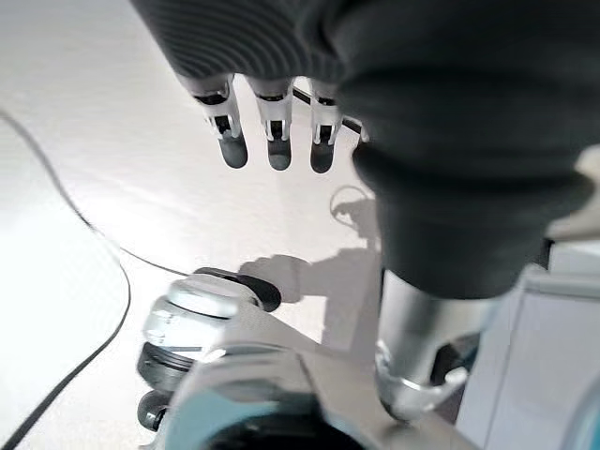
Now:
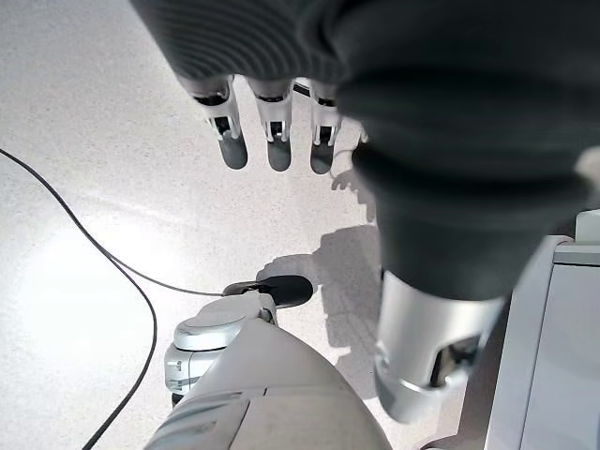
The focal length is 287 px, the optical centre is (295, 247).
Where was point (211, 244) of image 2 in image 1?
[189, 228]
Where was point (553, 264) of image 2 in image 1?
[525, 295]
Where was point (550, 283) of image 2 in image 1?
[524, 311]
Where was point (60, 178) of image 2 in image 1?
[48, 143]
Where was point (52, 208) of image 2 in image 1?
[35, 171]
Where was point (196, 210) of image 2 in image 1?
[179, 193]
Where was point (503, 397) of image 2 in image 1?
[467, 425]
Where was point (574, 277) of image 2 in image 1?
[547, 306]
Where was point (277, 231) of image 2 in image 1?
[258, 225]
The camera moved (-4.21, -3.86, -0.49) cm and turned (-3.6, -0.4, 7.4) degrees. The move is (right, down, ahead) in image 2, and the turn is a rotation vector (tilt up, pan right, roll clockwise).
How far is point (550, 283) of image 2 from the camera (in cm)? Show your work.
Match in image 1: (524, 311)
Lens distortion: small
Corrected for the turn = (524, 311) rotated by (3.6, 0.4, -7.4) degrees = (530, 263)
Disparity in x = 530 - 550 = -20 px
Pixels from centre = 530 - 295 = 235 px
Depth = (focal length × move right - pixels from centre × move ahead) / disparity = (287 × (-4.21) - 235 × (-0.49)) / (-20) = (-1208.27 - (-115.15)) / (-20) = -1093.12 / (-20) = 54.7 cm
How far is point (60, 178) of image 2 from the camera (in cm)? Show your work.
Match in image 1: (48, 143)
Lens distortion: small
Corrected for the turn = (48, 143) rotated by (3.6, 0.4, -7.4) degrees = (34, 156)
Disparity in x = 34 - 60 = -26 px
Pixels from centre = 34 - 295 = -261 px
Depth = (focal length × move right - pixels from centre × move ahead) / disparity = (287 × (-4.21) - (-261) × (-0.49)) / (-26) = (-1208.27 - 127.89) / (-26) = -1336.16 / (-26) = 51.4 cm
